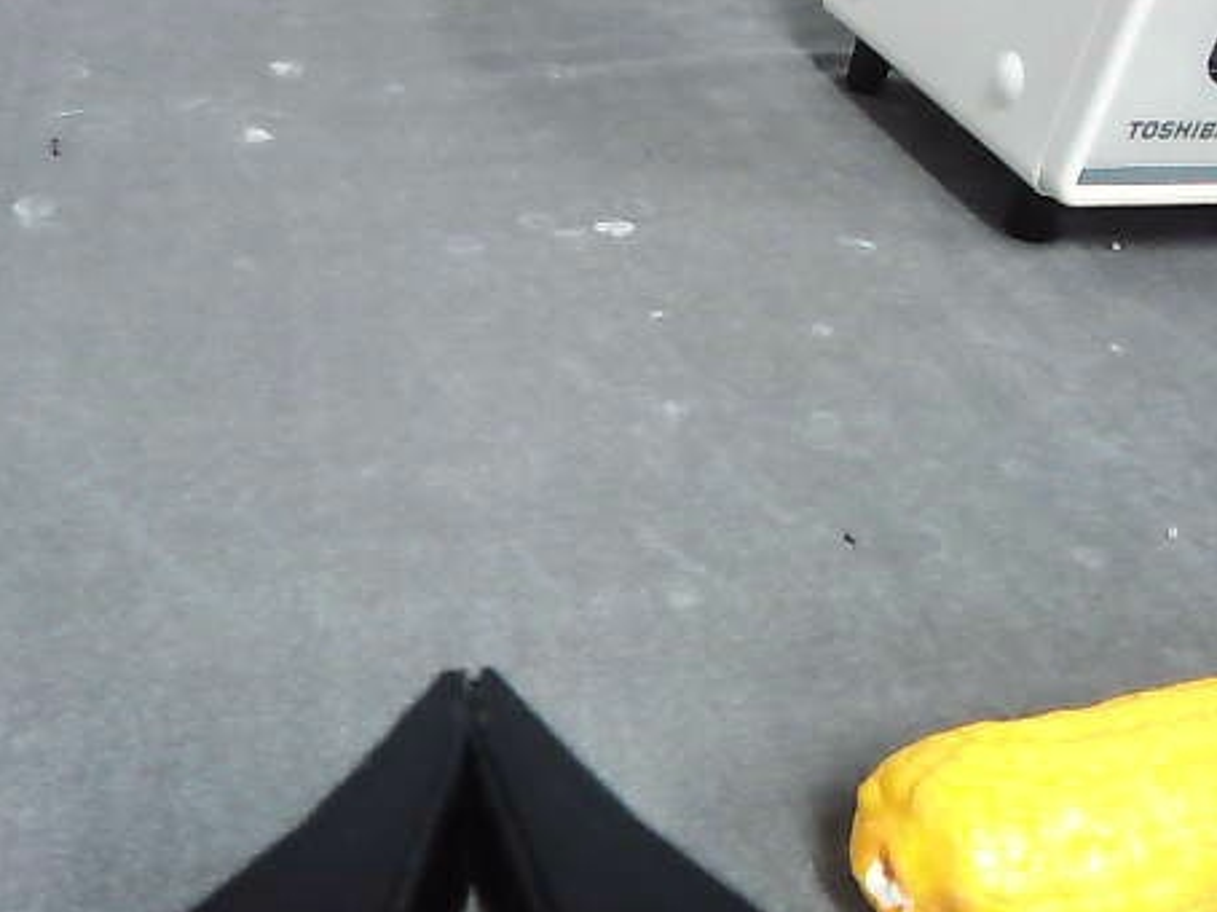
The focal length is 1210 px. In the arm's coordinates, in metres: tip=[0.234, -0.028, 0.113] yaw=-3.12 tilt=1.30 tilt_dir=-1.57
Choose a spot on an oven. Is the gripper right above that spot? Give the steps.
Oven: at (1052, 9)
Going straight down, the gripper lands: below the image
Gap right in the image ≈ 0.203 m
Gap up in the image ≈ 0.353 m
Image right, in the arm's axes = (cos(yaw), sin(yaw)) = (cos(-3.12), sin(-3.12)) = (-1.000, -0.022)
Image up, in the arm's axes = (-sin(yaw), cos(yaw)) = (0.022, -1.000)
Move = gap right × image right + gap up × image up = 0.203 × (-1.000, -0.022) + 0.353 × (0.022, -1.000) = (-0.195, -0.357) m
Target = tip + move = (0.234, -0.028) + (-0.195, -0.357) = (0.039, -0.385) m
Length of the move = √((-0.195)² + (-0.357)²) = 0.407 m
Lined up (within 0.02 m)? 0.407 ≥ 0.02, so no
